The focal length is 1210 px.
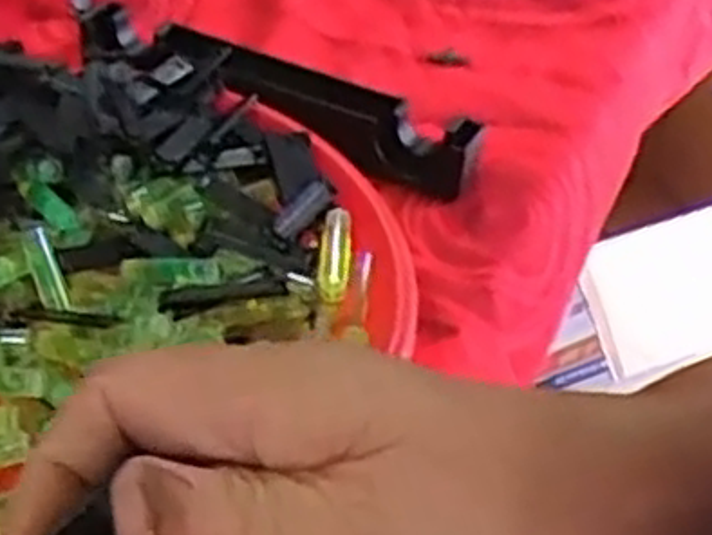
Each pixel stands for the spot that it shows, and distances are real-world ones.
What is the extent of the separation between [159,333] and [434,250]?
138 millimetres

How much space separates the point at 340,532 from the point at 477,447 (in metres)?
0.031

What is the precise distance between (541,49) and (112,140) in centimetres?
26.0

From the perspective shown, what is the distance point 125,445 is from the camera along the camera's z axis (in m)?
0.254

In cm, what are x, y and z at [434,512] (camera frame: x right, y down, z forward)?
(1.5, 4.6, 23.3)

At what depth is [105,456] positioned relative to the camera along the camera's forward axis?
25.3cm

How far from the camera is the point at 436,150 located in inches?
20.49

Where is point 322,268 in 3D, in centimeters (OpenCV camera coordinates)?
(-1.3, 0.0, 45.4)

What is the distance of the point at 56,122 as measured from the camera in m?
0.468

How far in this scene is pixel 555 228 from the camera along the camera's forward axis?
0.538 meters

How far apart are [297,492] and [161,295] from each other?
210mm

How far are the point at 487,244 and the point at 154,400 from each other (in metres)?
0.277

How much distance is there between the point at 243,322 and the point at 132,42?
0.194 metres

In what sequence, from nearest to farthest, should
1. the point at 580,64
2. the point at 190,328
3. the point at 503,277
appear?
the point at 190,328, the point at 503,277, the point at 580,64

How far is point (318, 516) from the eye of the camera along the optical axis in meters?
0.237

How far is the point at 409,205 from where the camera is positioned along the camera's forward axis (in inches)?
20.75

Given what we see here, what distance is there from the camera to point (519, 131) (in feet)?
1.883

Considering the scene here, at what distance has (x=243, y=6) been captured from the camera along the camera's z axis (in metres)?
0.638

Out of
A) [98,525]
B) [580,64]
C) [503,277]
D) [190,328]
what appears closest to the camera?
[98,525]

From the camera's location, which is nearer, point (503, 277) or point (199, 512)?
point (199, 512)

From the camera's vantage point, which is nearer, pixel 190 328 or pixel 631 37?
pixel 190 328

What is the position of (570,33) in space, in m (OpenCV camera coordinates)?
(0.112, -0.123, 0.643)
